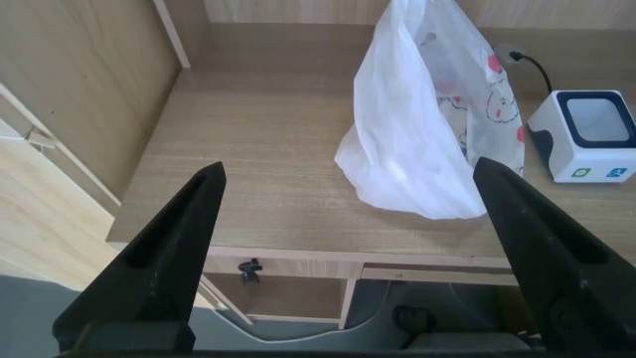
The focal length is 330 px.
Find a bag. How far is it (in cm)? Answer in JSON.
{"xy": [435, 110], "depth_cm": 35.0}
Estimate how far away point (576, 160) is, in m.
0.39
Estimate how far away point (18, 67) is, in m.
0.31
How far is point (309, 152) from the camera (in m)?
0.46
